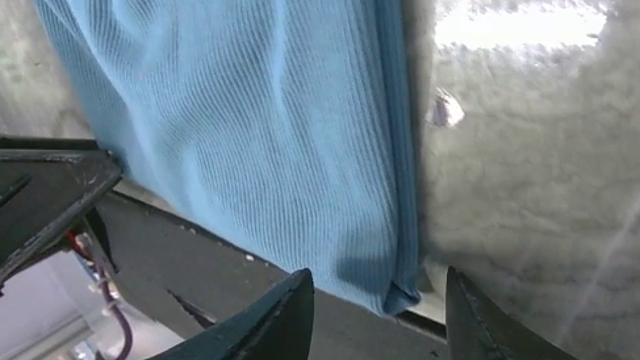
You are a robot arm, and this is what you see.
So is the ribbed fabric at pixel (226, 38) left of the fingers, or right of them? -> Left.
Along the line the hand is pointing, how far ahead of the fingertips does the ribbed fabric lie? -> 4.9 cm.
